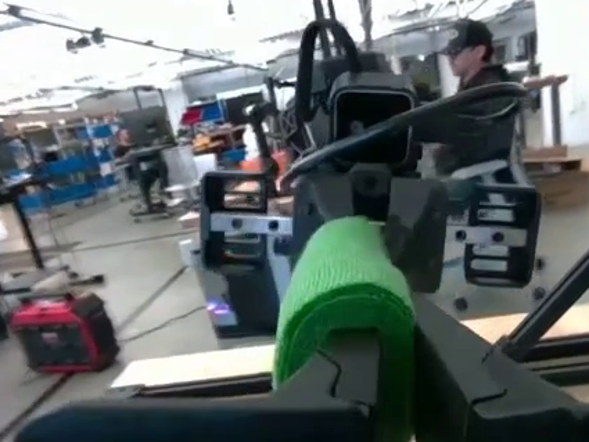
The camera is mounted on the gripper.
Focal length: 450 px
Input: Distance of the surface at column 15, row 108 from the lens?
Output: Around 457.4 centimeters.
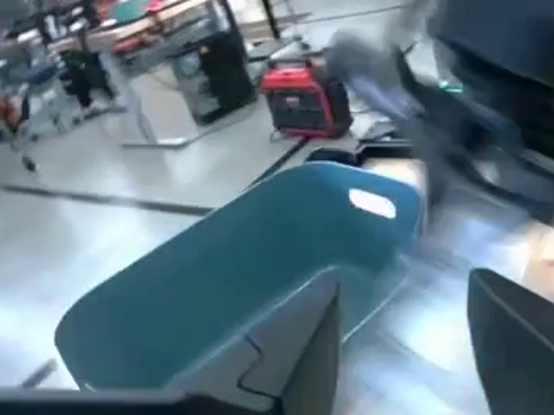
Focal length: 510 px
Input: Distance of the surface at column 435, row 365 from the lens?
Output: Around 39.4 centimeters.
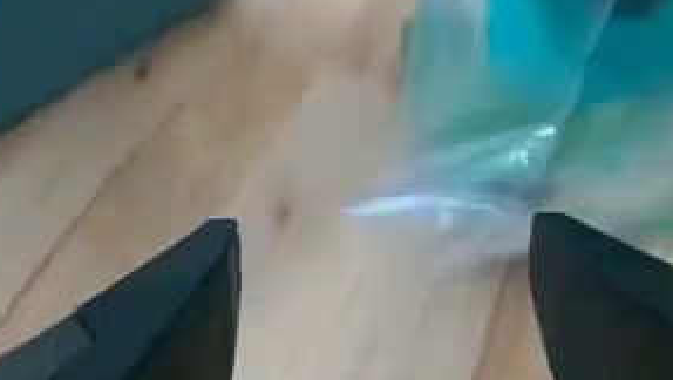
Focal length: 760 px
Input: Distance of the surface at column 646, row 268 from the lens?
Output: Around 8.6 centimeters.
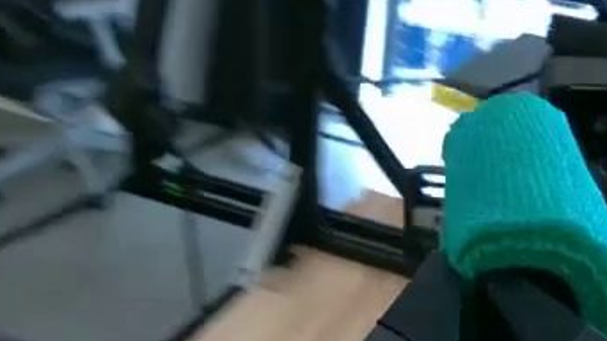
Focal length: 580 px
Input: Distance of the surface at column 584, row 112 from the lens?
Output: Around 27.4 centimeters.
